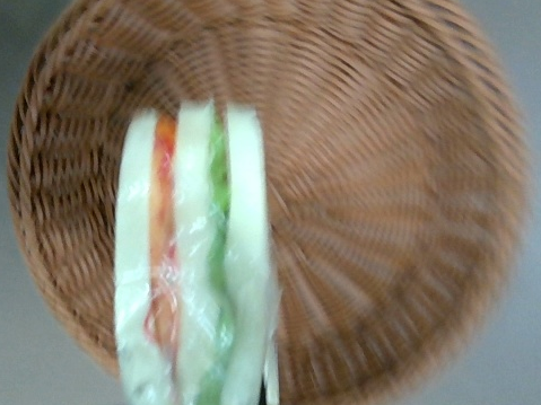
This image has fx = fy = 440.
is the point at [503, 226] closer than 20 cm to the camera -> No.
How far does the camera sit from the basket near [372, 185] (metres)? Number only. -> 0.278
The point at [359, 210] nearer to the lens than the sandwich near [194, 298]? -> No.
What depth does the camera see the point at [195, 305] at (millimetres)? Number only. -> 117
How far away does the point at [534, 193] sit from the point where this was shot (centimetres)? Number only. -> 28.4
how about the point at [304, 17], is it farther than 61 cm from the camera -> No.
